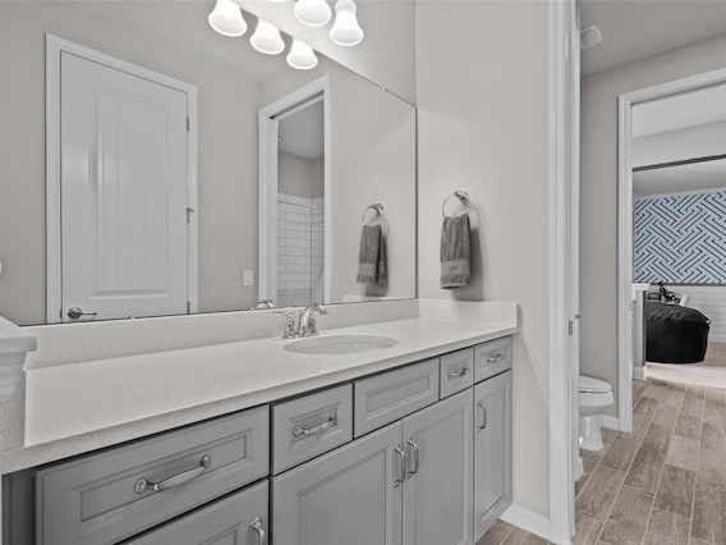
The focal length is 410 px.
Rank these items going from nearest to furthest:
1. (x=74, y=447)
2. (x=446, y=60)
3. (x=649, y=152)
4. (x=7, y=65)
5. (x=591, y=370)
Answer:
1. (x=74, y=447)
2. (x=7, y=65)
3. (x=446, y=60)
4. (x=591, y=370)
5. (x=649, y=152)

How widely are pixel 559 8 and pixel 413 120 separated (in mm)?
807

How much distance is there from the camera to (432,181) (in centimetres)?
215

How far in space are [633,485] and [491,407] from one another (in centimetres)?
106

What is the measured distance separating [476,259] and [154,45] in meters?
1.48

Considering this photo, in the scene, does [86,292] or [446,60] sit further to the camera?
[446,60]

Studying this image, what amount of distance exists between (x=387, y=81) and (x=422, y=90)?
21 cm

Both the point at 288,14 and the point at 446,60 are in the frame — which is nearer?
the point at 288,14

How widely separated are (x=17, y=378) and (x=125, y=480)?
0.97 ft

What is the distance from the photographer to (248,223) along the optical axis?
1.52 meters

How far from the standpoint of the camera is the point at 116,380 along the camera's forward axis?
3.00ft

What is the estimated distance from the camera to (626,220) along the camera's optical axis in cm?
270

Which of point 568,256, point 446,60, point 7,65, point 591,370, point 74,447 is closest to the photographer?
point 74,447

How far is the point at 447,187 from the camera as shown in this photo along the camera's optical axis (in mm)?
2081

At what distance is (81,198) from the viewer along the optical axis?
1.13m

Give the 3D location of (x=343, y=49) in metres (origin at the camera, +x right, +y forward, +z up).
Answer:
(-0.09, 1.90, 1.02)

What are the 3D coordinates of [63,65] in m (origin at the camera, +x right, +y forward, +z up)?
(-0.77, 1.10, 0.53)

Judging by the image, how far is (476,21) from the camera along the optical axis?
1953 millimetres

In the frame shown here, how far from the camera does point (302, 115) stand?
1.72 meters

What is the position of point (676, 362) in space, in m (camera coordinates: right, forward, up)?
(3.61, 4.63, -1.04)

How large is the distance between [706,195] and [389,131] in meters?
6.77

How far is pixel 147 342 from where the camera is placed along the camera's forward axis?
123cm
